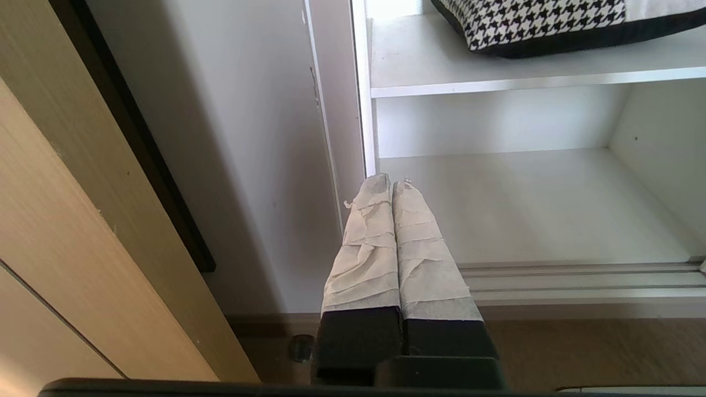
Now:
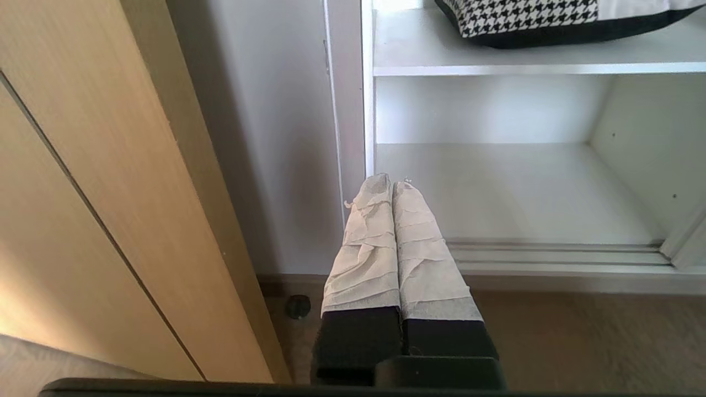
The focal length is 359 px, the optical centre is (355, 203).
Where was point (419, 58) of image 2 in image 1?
[421, 74]
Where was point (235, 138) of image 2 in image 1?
[218, 177]
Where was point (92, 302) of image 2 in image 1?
[64, 375]
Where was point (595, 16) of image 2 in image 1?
[623, 17]
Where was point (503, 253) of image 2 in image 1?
[524, 278]
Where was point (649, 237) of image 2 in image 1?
[686, 254]
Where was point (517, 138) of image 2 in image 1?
[529, 145]
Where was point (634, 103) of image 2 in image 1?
[660, 105]
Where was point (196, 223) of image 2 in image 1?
[155, 316]
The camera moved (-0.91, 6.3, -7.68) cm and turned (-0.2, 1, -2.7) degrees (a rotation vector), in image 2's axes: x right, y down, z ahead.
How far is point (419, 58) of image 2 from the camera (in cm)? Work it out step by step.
Match in image 1: (421, 74)
Lens distortion: small
Corrected for the turn = (421, 74) rotated by (0.2, -1, 2.7) degrees = (421, 76)
Shift in y = 76 − 58 = 18 px
Pixels from centre = 76 − 203 = -127 px
Depth = (focal length × move down − pixels from centre × move ahead) ÷ shift = (359 × 6.3 − (-127) × (-7.68)) ÷ 18 = (2261.7 − 975.36) ÷ 18 = 1286.34 ÷ 18 = 71.5 cm
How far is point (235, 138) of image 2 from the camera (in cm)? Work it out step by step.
Match in image 1: (218, 177)
Lens distortion: small
Corrected for the turn = (218, 177) rotated by (0.2, -1, 2.7) degrees = (212, 169)
Shift in y = 169 − 138 = 31 px
Pixels from centre = 169 − 203 = -34 px
Depth = (focal length × move down − pixels from centre × move ahead) ÷ shift = (359 × 6.3 − (-34) × (-7.68)) ÷ 31 = (2261.7 − 261.12) ÷ 31 = 2000.58 ÷ 31 = 64.5 cm
